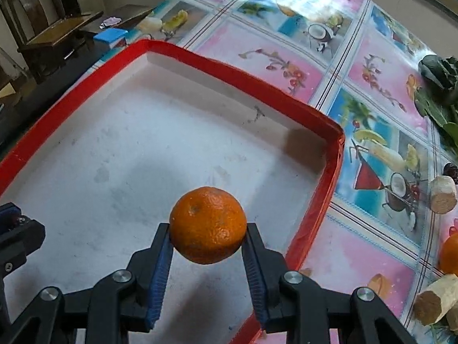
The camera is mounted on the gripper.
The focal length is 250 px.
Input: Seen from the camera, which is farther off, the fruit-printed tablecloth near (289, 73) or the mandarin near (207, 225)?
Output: Measured from the camera, the farther of the fruit-printed tablecloth near (289, 73) and the mandarin near (207, 225) is the fruit-printed tablecloth.
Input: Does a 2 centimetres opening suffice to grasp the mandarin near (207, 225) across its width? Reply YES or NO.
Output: NO
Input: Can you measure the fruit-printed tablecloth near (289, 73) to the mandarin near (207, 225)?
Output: The direct distance between the fruit-printed tablecloth near (289, 73) and the mandarin near (207, 225) works out to 17.7 centimetres.
